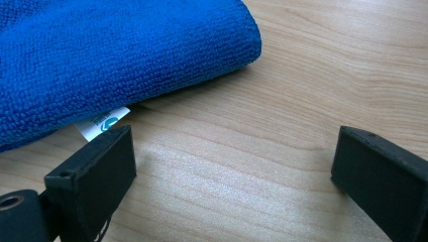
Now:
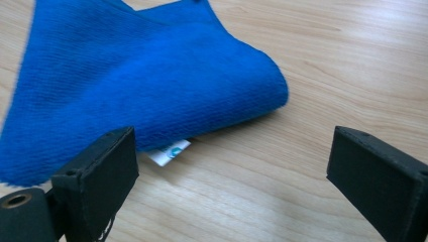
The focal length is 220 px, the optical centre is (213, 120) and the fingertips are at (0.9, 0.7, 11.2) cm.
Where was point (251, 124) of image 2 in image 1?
[216, 85]
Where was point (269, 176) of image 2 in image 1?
[238, 149]
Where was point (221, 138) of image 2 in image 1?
[179, 105]
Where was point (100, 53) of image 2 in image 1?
out of view
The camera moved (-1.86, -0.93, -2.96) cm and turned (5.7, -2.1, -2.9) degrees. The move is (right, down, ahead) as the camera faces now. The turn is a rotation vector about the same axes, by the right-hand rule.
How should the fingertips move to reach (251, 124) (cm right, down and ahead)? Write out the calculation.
In image 1: (216, 85)
Lens distortion: small
With the camera's turn undone = (216, 85) rotated by (-5.7, 2.1, 2.9) degrees = (225, 108)
Parallax in x = 225 - 251 = -26 px
Pixels from centre = 225 - 213 = 12 px
Depth = (focal length · move right - pixels from centre · move ahead) / parallax = (220 · (-1.86) - 12 · (-2.96)) / (-26) = (-409.2 - (-35.52)) / (-26) = -373.68 / (-26) = 14.4 cm
Right of the camera = (x - centre x) · depth / focal length = (251 - 213) · 14.4 / 220 = 2.5 cm
Down from the camera = (y - centre y) · depth / focal length = (124 - 120) · 14.4 / 220 = 0.3 cm
From the fingertips = (right, down, depth) - fingertips = (2.5, 0.3, 14.4) - (0.9, 0.7, 11.2) = (1.6, -0.4, 3.2) cm
Between the fingers? no
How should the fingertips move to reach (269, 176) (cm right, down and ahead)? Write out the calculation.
In image 1: (238, 149)
Lens distortion: small
With the camera's turn undone = (238, 149) rotated by (-5.7, 2.1, 2.9) degrees = (245, 173)
Parallax in x = 245 - 269 = -24 px
Pixels from centre = 245 - 213 = 32 px
Depth = (focal length · move right - pixels from centre · move ahead) / parallax = (220 · (-1.86) - 32 · (-2.96)) / (-24) = (-409.2 - (-94.72)) / (-24) = -314.48 / (-24) = 13.1 cm
Right of the camera = (x - centre x) · depth / focal length = (269 - 213) · 13.1 / 220 = 3.3 cm
Down from the camera = (y - centre y) · depth / focal length = (176 - 120) · 13.1 / 220 = 3.3 cm
From the fingertips = (right, down, depth) - fingertips = (3.3, 3.3, 13.1) - (0.9, 0.7, 11.2) = (2.4, 2.6, 1.9) cm
Between the fingers? no
